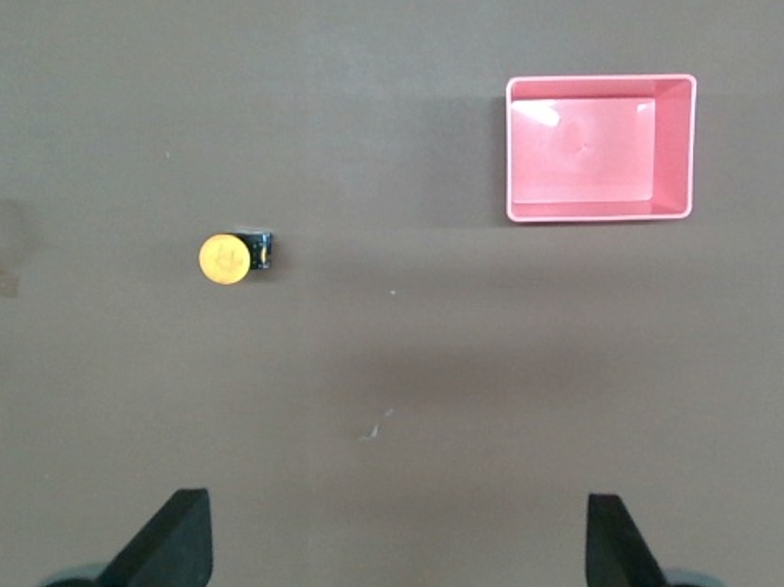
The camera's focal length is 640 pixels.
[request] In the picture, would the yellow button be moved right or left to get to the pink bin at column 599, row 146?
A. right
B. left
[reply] A. right
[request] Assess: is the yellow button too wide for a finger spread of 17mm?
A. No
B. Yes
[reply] B. Yes
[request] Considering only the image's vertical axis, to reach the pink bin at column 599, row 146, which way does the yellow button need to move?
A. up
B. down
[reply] A. up
